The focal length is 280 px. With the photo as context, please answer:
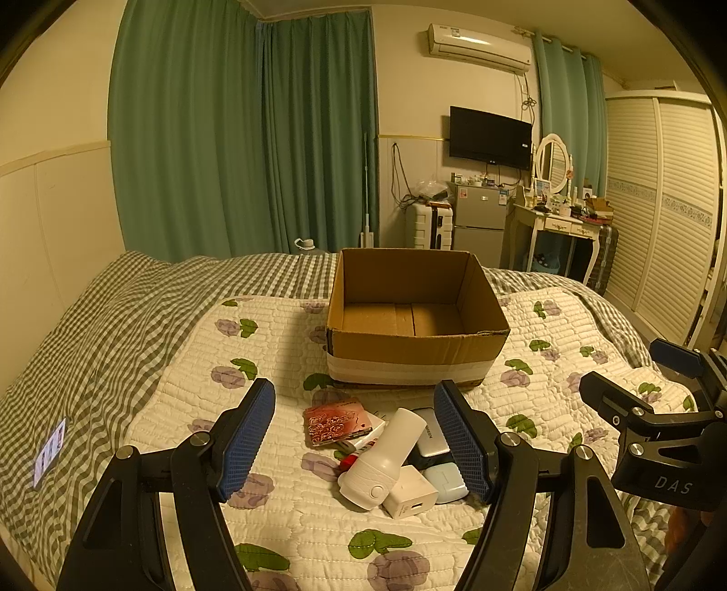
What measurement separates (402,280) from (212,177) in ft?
4.590

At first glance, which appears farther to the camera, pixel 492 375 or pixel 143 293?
pixel 143 293

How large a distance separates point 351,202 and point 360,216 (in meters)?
0.132

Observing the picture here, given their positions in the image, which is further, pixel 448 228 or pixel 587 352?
pixel 448 228

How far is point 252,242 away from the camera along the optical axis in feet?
6.248

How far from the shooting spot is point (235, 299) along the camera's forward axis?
483 millimetres

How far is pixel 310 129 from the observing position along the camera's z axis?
6.227 feet

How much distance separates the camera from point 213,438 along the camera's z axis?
0.074 meters

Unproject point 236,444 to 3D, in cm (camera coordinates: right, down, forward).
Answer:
(-3.7, 4.2, 7.5)

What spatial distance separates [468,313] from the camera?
426 mm

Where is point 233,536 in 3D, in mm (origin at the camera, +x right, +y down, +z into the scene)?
(-90, 169, 144)

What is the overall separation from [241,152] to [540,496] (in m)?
2.122

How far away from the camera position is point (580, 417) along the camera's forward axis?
0.276 meters

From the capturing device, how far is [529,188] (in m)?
1.698

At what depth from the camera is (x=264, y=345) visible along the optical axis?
41.5 cm

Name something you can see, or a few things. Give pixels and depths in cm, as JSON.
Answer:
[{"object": "white cube charger", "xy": [411, 498], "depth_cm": 20.9}, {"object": "flat red patterned card case", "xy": [336, 423], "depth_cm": 29.9}, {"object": "open brown cardboard box", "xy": [416, 314], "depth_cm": 47.1}]

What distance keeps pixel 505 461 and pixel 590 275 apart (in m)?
2.653

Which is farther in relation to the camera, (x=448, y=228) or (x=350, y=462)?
(x=448, y=228)
